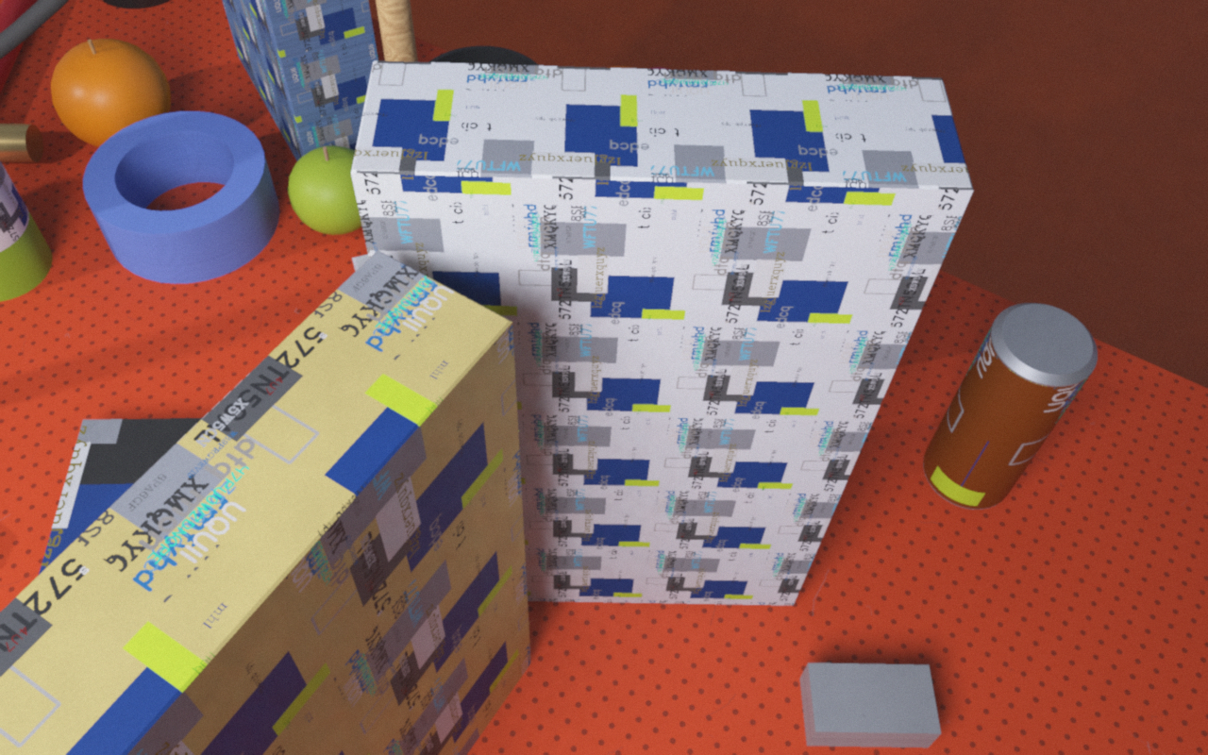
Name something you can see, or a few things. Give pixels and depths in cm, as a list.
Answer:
- box [673,294]: 37.8 cm

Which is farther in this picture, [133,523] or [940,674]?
[940,674]

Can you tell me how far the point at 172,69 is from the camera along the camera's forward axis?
84.0 centimetres

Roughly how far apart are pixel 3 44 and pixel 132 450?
236 millimetres

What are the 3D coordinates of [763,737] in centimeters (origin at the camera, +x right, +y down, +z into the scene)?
(8.2, 18.5, 55.2)

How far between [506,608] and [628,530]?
76 millimetres

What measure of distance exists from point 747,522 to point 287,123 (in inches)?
17.73

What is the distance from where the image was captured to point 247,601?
10.89 inches

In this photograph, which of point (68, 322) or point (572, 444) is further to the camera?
point (68, 322)

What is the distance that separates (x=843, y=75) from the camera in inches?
14.41

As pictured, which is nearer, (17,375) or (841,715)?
(841,715)

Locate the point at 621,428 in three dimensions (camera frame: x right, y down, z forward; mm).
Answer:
(7, 21, 449)

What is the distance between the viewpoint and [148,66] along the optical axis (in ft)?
2.468

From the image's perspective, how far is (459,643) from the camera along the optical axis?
0.442 meters

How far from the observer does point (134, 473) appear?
60.9cm

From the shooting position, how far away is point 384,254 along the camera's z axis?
1.142ft

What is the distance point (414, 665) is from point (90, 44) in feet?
1.782

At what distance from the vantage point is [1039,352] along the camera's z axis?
1.754ft
